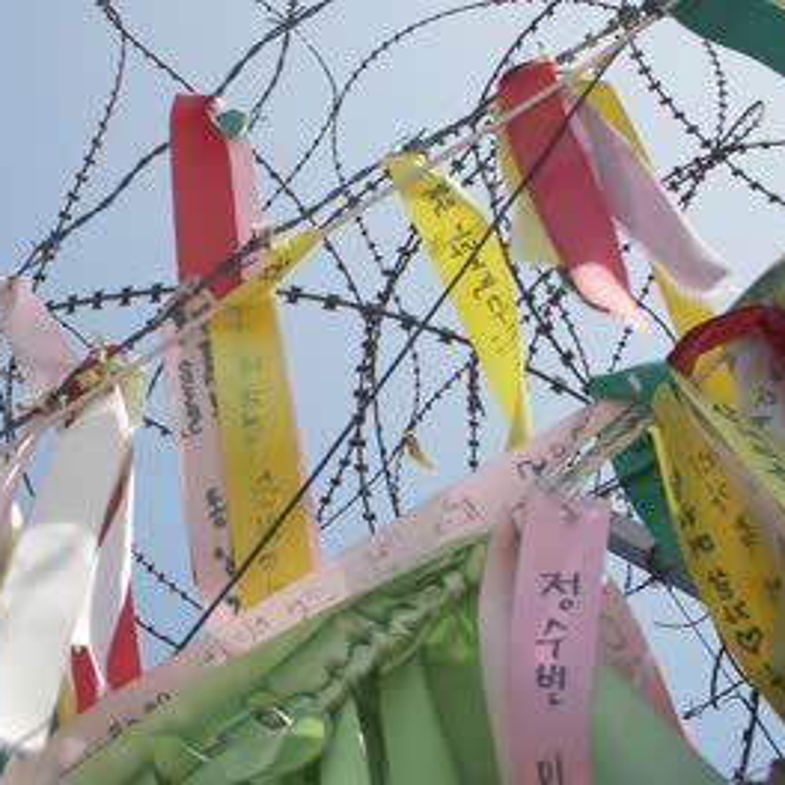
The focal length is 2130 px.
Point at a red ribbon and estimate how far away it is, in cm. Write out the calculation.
Location: (560, 173)
Edges: (515, 69), (605, 304)
Size in pixels = √((605 - 515)² + (304 - 69)²) = 252 px
True size ≈ 17.0 cm
Distance = focal length · true size / size in pixels = 2130 · 17.0 / 252 = 143.7 cm
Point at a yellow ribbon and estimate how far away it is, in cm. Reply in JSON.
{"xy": [724, 554], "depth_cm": 122.2}
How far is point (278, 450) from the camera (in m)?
1.394
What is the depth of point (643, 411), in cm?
126.0
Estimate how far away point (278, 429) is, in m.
1.400
